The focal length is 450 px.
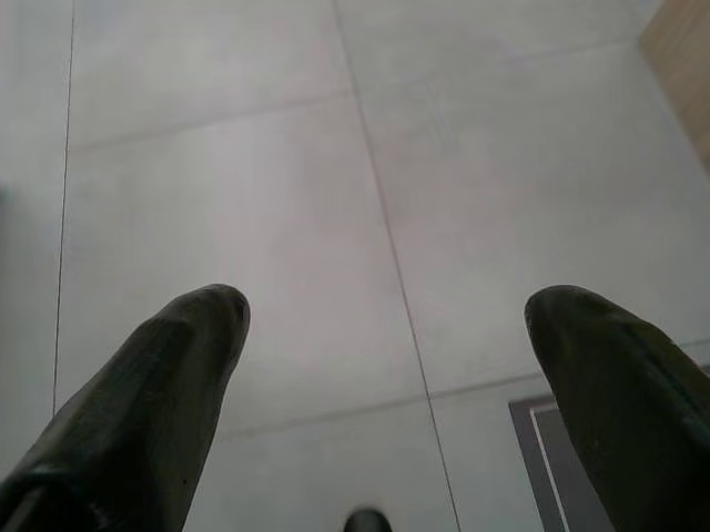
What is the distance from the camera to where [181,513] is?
0.239 feet

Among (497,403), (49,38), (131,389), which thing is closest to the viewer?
(131,389)

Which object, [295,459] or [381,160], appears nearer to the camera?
[295,459]

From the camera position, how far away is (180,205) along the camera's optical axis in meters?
0.81

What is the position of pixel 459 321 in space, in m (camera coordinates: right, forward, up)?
(0.158, 0.684, -0.093)

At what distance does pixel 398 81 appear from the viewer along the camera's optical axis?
845mm

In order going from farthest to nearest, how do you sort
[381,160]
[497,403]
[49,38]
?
[49,38]
[381,160]
[497,403]

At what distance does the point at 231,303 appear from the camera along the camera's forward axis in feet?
0.32

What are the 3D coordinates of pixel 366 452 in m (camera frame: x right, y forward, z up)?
(0.015, 0.639, -0.275)

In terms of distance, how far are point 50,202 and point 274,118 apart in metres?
0.45

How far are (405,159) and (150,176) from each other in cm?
47.5

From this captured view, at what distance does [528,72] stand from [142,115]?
0.75 m

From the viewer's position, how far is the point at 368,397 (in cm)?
66.0

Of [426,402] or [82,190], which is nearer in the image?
[426,402]

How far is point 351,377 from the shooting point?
67.0 centimetres

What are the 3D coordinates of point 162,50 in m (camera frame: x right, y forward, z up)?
(-0.398, 0.910, 0.432)

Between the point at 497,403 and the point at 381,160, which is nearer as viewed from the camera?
the point at 497,403

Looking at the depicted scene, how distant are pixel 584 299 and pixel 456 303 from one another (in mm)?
617

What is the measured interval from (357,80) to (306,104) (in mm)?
109

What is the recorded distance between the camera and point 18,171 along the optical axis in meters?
0.85

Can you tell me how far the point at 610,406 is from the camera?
72mm

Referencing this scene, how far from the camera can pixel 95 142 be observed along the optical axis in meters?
0.86
